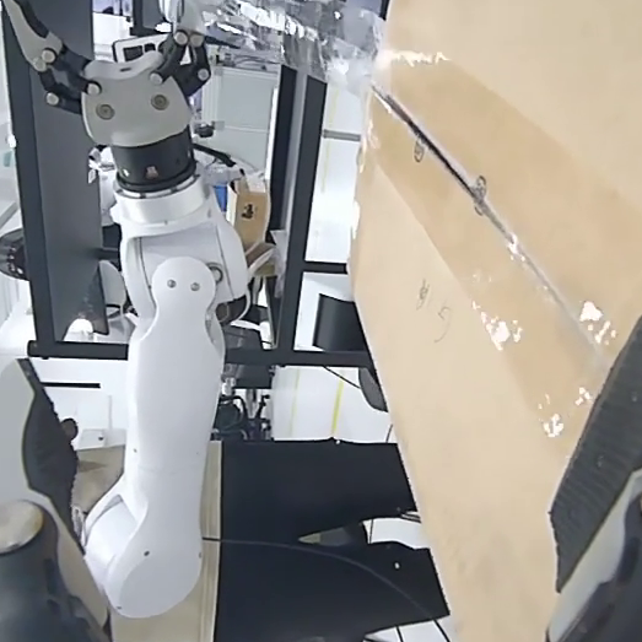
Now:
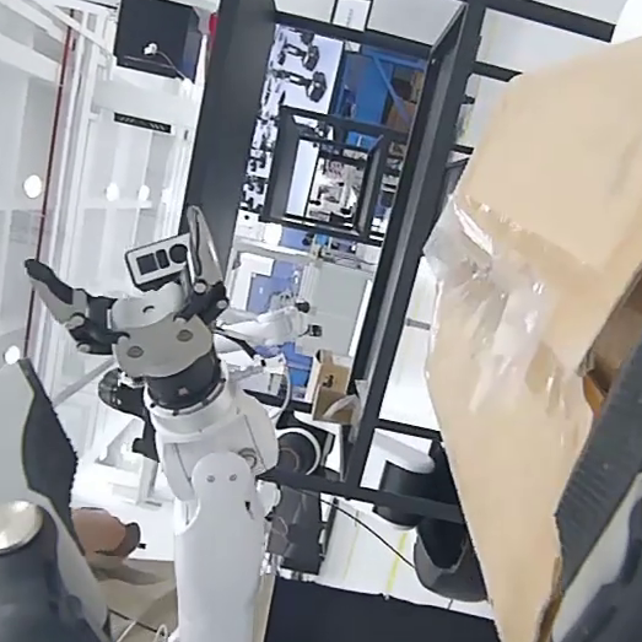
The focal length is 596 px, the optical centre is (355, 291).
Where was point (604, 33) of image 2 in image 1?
out of view
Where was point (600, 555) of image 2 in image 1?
on the gripper
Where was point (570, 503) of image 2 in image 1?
on the gripper
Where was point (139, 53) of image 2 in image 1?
out of view
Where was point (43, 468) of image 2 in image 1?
on the gripper
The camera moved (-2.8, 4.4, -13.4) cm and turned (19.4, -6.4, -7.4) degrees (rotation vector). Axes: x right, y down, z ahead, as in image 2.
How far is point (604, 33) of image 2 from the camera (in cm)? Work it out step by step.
In image 1: out of view, so can't triangulate
Depth by eye ≈ 79.2 cm
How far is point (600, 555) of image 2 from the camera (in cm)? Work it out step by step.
In image 1: it moves with the camera, so can't triangulate
Depth by eye ≈ 7.6 cm
